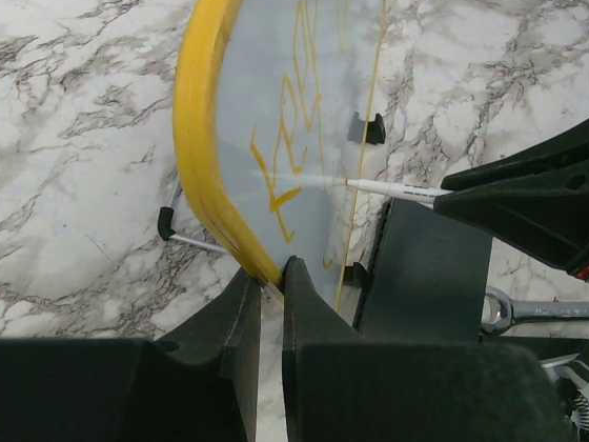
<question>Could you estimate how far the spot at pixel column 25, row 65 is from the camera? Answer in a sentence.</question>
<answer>That's 338 mm.</answer>
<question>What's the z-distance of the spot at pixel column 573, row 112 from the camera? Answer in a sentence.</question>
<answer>I'd estimate 483 mm.</answer>
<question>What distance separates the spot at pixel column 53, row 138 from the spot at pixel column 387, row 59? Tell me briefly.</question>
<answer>Somewhere around 331 mm.</answer>
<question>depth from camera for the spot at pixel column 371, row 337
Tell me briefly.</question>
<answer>Somewhere near 314 mm.</answer>
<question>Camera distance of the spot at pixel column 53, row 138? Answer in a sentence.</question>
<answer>The camera is 325 mm from the spot at pixel column 53, row 138.</answer>
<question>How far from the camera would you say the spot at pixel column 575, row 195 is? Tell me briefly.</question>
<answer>Roughly 193 mm.</answer>
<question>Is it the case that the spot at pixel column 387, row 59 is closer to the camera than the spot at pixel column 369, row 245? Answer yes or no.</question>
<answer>no</answer>
